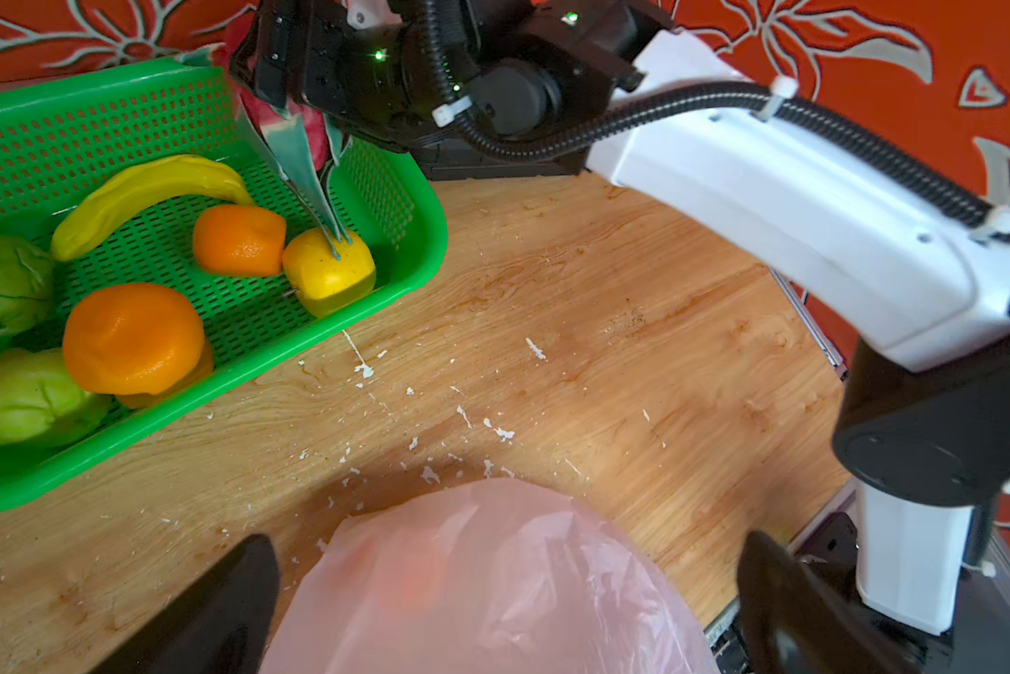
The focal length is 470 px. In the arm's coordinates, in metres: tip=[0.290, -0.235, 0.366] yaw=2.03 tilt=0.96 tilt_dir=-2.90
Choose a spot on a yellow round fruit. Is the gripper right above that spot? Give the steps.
Yellow round fruit: pixel (330, 270)
Spot straight below the gripper: (377, 546)
Offset right in the picture ≈ -0.064 m
Offset up in the picture ≈ 0.190 m
Picture right, in the arm's axes = (cos(yaw), sin(yaw)) = (cos(2.03), sin(2.03)) = (-0.443, 0.896)
Picture up, in the arm's axes = (-sin(yaw), cos(yaw)) = (-0.896, -0.443)
Move = offset right * picture right + offset up * picture up = -0.064 * (-0.443, 0.896) + 0.190 * (-0.896, -0.443) = (-0.142, -0.142) m
New position = tip + move = (0.290, -0.235) + (-0.142, -0.142) = (0.148, -0.377) m
Distance to move = sqrt((-0.142)^2 + (-0.142)^2) = 0.201 m
Lined up (within 0.02 m)? 0.201 >= 0.02, so no
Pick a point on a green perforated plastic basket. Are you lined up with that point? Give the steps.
Green perforated plastic basket: pixel (3, 489)
Spot straight below the gripper: (377, 546)
Offset right in the picture ≈ -0.213 m
Offset up in the picture ≈ 0.029 m
Picture right, in the arm's axes = (cos(yaw), sin(yaw)) = (cos(2.03), sin(2.03)) = (-0.443, 0.896)
Picture up, in the arm's axes = (-sin(yaw), cos(yaw)) = (-0.896, -0.443)
Move = offset right * picture right + offset up * picture up = -0.213 * (-0.443, 0.896) + 0.029 * (-0.896, -0.443) = (0.068, -0.204) m
New position = tip + move = (0.290, -0.235) + (0.068, -0.204) = (0.358, -0.439) m
Distance to move = sqrt(0.068^2 + (-0.204)^2) = 0.215 m
Lined up (within 0.02 m)? 0.215 >= 0.02, so no
